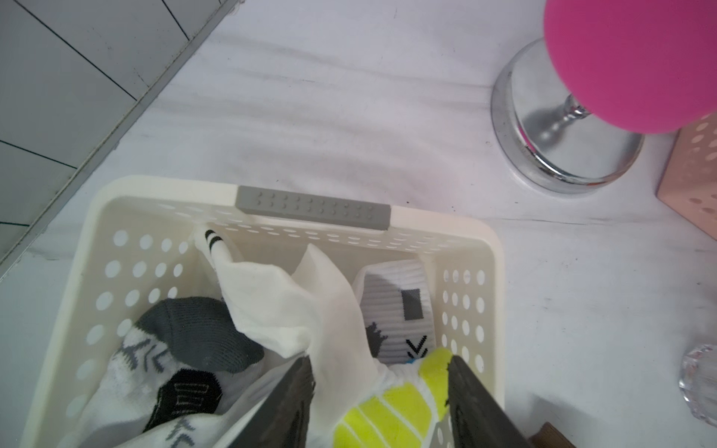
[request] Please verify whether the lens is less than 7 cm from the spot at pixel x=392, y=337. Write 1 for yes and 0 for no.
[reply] 0
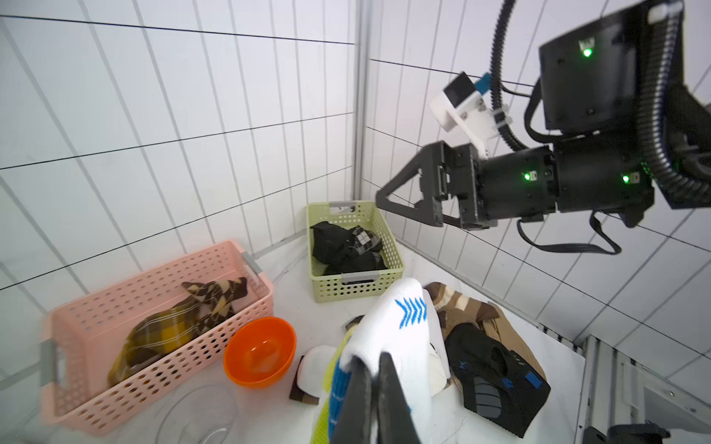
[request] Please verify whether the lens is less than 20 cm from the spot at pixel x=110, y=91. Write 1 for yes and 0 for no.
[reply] 0
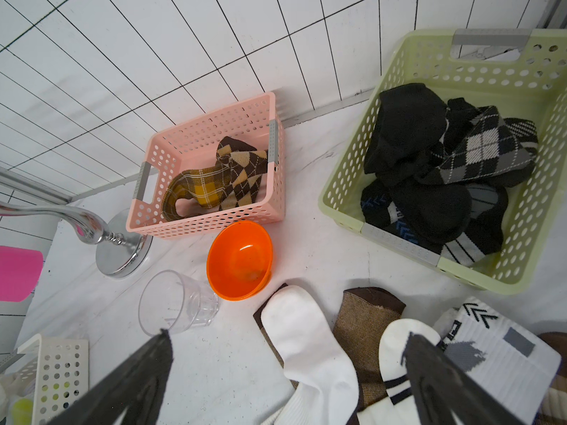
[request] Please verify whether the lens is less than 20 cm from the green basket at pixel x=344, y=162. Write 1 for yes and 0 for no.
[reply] 0
